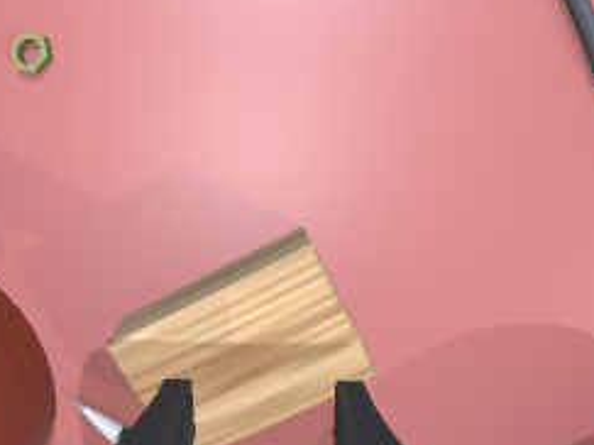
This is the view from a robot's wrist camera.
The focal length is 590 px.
1. Compute the depth of the block at (245, 343) in camera coordinates. Give it in mm.
129 mm
2. I'd like to know the distance between the block at (245, 343) and the nut at (20, 52). Give it in mm.
93 mm
3. How long would a straight line from the plug at (592, 40) to the point at (257, 211) be? Give it in mm.
103 mm
4. From this vantage point, how far off is the plug at (592, 40)? Give it in mm.
141 mm
5. What depth would a depth sensor at the camera report for the nut at (20, 52)? Give it in mm.
136 mm
6. How far does the point at (583, 182) lie from the point of view of this shot? Give it in mm.
154 mm
7. what depth is the point at (399, 182) at
Give it in mm.
151 mm
